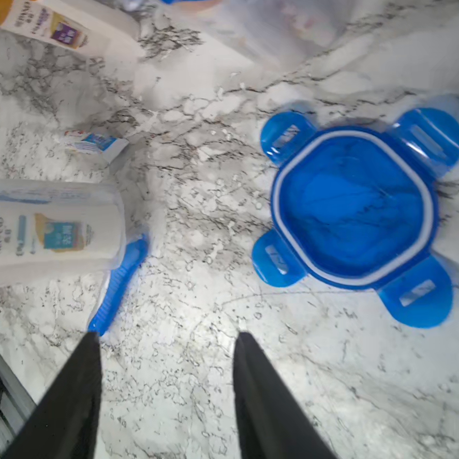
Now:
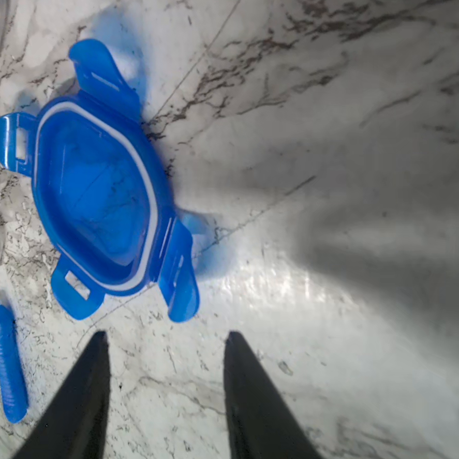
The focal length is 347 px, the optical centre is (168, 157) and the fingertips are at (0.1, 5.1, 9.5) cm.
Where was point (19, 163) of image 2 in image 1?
[273, 150]
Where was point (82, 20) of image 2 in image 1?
[414, 89]
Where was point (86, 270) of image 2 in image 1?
[301, 253]
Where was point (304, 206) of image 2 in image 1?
out of view
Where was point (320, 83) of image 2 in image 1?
out of view
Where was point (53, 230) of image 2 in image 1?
[277, 211]
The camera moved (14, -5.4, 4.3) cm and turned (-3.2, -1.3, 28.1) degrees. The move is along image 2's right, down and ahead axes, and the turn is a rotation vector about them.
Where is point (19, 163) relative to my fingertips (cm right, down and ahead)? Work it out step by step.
In image 1: (273, 150)
Lens distortion: small
Without the rotation = (273, 150) rotated by (3.2, 1.3, -28.1) degrees = (261, 80)
Disparity in x = 261 - 19 = 242 px
Pixels from centre = 261 - 168 = 93 px
Depth = (focal length * move right - pixels from centre * move ahead) / disparity = (347 * 14 - 93 * 4.3) / 242 = (4858 - 399.9) / 242 = 4458.1 / 242 = 18.4 cm
Right of the camera = (x - centre x) * depth / focal length = (19 - 168) * 18.4 / 347 = -7.9 cm
Down from the camera = (y - centre y) * depth / focal length = (163 - 157) * 18.4 / 347 = 0.3 cm
From the fingertips = (right, down, depth) - fingertips = (-7.9, 0.3, 18.4) - (0.1, 5.1, 9.5) = (-8.0, -4.8, 8.9) cm
Between the fingers? no
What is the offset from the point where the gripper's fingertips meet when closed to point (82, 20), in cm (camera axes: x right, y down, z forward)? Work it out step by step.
In image 1: (414, 89)
Lens distortion: small
Without the rotation = (414, 89) rotated by (3.2, 1.3, -28.1) degrees = (363, -46)
Disparity in x = 363 - 82 = 281 px
Pixels from centre = 363 - 168 = 195 px
Depth = (focal length * move right - pixels from centre * move ahead) / disparity = (347 * 14 - 195 * 4.3) / 281 = (4858 - 838.5) / 281 = 4019.5 / 281 = 14.3 cm
Right of the camera: about -3.5 cm
Down from the camera: about -5.2 cm
From the fingertips = (right, down, depth) - fingertips = (-3.5, -5.2, 14.3) - (0.1, 5.1, 9.5) = (-3.6, -10.3, 4.8) cm
Between the fingers? no
